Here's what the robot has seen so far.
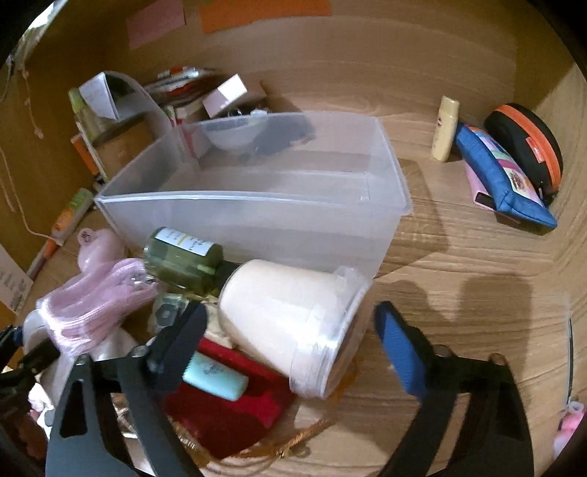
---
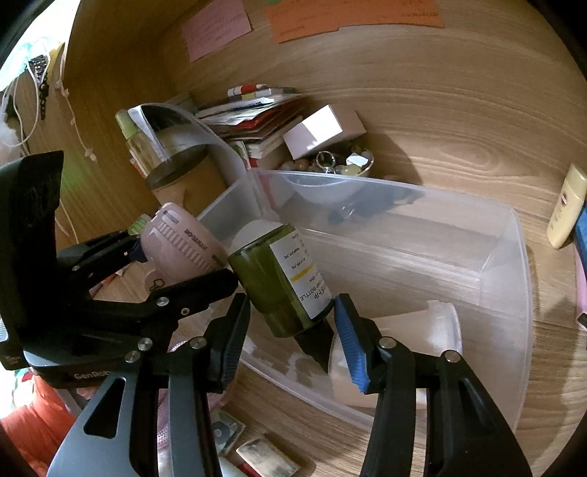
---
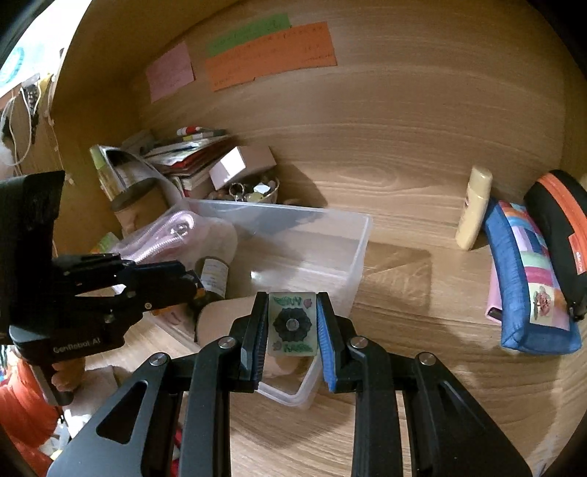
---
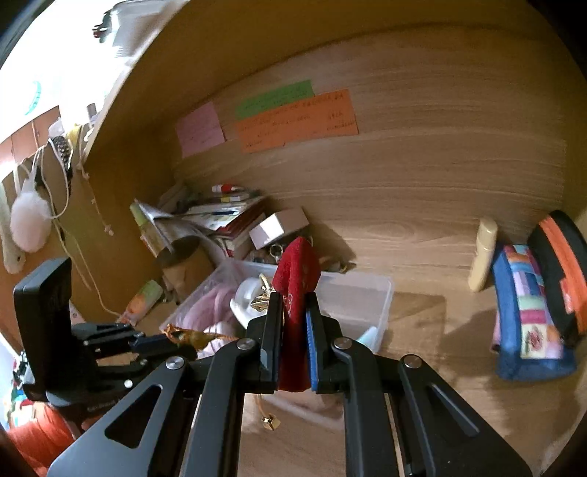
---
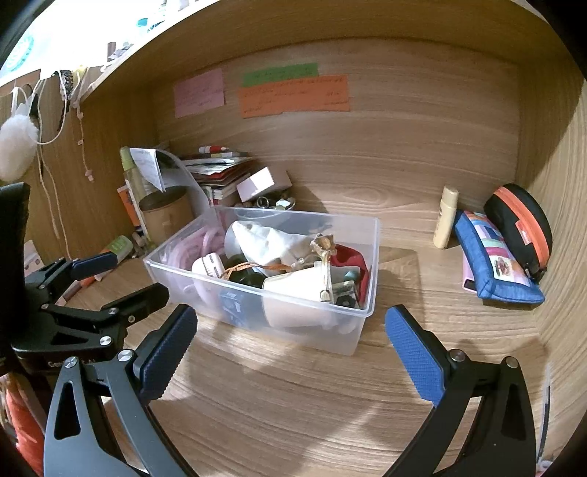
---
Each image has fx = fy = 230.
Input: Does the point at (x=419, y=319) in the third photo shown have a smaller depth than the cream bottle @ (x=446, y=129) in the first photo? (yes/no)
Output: yes
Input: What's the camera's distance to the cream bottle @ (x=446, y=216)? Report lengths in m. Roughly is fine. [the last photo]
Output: 0.29 m
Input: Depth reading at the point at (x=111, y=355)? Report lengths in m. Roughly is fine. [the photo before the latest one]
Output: 0.15 m
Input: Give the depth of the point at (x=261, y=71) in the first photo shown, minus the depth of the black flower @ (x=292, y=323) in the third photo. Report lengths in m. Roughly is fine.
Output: 0.17 m
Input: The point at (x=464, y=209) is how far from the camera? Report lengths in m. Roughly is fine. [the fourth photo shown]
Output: 0.24 m
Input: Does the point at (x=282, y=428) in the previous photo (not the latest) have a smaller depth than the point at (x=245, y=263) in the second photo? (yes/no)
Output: no
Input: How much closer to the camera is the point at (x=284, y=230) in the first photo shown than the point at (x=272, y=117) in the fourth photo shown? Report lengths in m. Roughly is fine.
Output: 0.17 m
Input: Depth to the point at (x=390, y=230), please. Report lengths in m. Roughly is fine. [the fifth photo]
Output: 0.39 m
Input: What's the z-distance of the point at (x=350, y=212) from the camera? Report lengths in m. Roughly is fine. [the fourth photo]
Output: 0.34 m
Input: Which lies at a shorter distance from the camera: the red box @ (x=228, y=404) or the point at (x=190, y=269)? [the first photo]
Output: the red box @ (x=228, y=404)
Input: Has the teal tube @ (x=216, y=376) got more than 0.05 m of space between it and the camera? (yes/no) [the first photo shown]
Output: yes
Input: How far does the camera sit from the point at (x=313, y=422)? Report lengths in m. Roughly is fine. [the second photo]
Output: 0.12 m
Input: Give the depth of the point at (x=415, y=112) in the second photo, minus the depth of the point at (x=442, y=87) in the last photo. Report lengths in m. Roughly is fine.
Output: -0.03 m
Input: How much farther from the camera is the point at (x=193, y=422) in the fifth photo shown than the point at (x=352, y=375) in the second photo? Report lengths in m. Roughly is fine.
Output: 0.07 m
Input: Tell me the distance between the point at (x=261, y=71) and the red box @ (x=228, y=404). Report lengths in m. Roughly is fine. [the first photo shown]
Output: 0.41 m
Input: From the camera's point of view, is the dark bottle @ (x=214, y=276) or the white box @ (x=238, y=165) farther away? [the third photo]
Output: the white box
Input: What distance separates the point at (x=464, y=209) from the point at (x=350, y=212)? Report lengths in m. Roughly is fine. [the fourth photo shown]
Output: 0.18 m
